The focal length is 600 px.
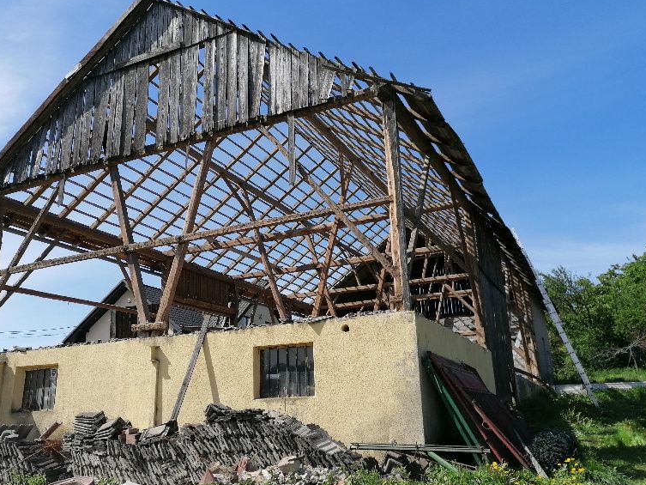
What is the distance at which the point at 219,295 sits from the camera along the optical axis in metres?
21.2

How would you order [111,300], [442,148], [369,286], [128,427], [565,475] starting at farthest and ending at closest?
[111,300], [369,286], [442,148], [128,427], [565,475]

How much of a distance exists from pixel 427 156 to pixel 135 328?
7.46 m

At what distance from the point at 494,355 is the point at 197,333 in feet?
28.6

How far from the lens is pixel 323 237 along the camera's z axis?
20.4 m

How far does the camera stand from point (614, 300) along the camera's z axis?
40.4 metres

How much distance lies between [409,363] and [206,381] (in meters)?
4.01

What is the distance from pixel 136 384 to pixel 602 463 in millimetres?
8803

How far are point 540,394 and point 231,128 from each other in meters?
14.3

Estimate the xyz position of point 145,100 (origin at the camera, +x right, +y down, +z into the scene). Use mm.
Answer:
(-4378, -3487, 14586)

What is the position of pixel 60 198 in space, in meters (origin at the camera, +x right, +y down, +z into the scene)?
(-6.67, -1.11, 14.90)

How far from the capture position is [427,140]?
1362 cm

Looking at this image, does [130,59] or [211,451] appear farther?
[130,59]

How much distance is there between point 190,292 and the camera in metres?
19.7

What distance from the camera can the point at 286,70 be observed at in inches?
501

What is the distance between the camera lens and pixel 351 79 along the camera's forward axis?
38.6 feet

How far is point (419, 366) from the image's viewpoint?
962 centimetres

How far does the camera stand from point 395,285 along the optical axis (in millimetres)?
10786

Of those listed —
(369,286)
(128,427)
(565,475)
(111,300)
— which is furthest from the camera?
(111,300)

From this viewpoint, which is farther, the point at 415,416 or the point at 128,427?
the point at 128,427

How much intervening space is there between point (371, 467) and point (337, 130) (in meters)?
7.48

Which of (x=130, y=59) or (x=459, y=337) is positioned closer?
(x=459, y=337)

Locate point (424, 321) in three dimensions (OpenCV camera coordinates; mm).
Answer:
(1740, 1363, 10364)
